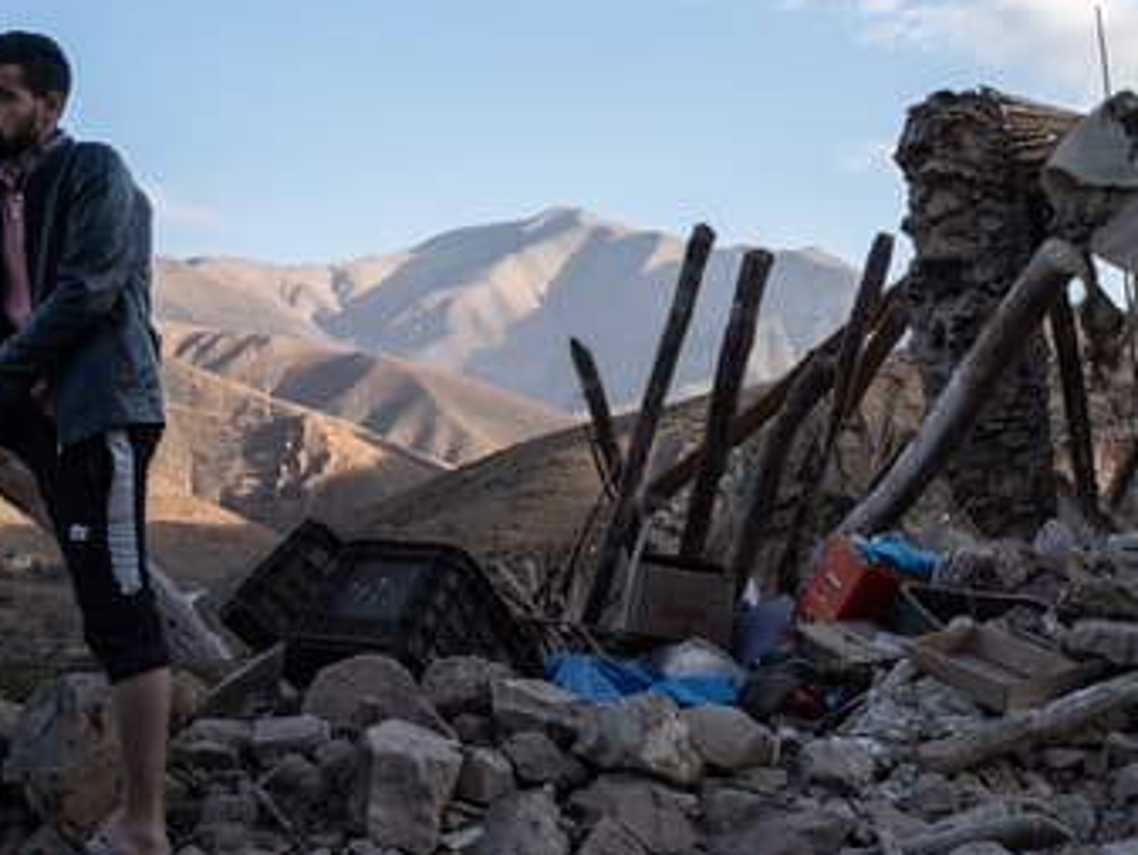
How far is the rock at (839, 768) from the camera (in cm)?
411.3
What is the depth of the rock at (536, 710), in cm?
423.4
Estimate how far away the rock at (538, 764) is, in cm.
400.8
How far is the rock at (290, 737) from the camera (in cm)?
410.2
